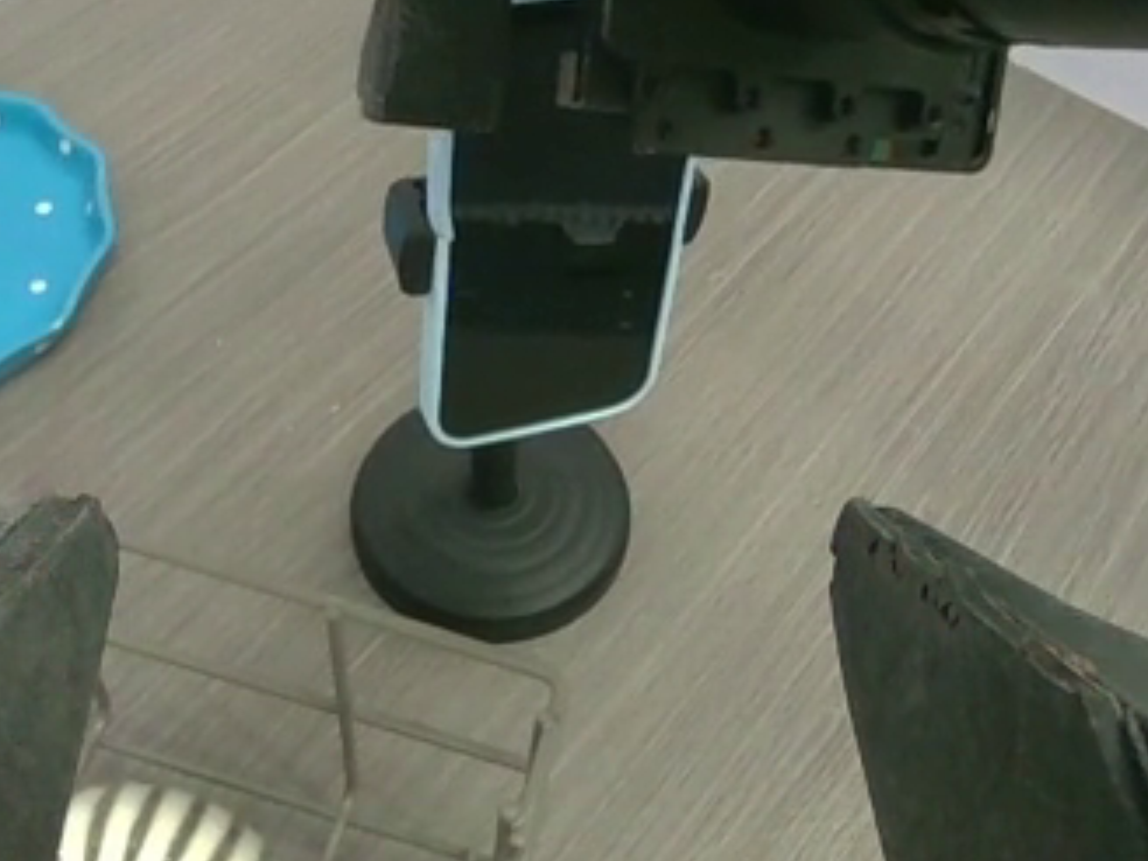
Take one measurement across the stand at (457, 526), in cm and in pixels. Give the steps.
Actual span ≈ 10.9 cm
Edge pixels: (351, 516), (629, 544)
Span in pixels = sqrt((629 - 351)^2 + (544 - 516)^2) = 279 px
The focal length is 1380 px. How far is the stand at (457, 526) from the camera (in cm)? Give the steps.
Depth = focal length * actual span / span in pixels = 1380 * 10.9 / 279 = 53.9 cm
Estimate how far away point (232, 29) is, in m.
0.741
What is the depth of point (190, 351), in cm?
60.6
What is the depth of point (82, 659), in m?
0.139
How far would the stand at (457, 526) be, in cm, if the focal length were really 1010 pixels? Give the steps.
Depth = focal length * actual span / span in pixels = 1010 * 10.9 / 279 = 39.5 cm
